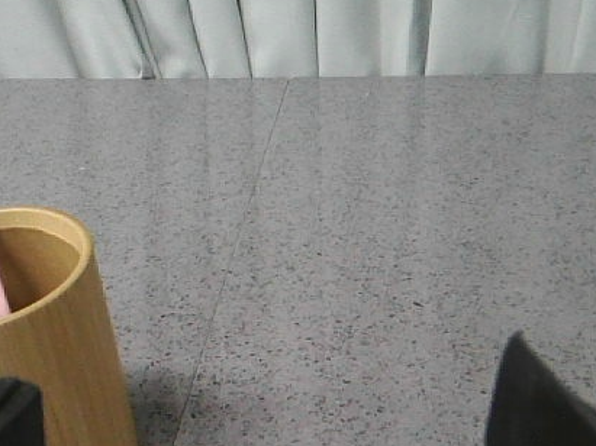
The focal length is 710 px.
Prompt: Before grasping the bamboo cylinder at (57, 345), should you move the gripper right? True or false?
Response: false

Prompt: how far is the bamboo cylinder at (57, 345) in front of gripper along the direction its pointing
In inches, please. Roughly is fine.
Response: 5 inches

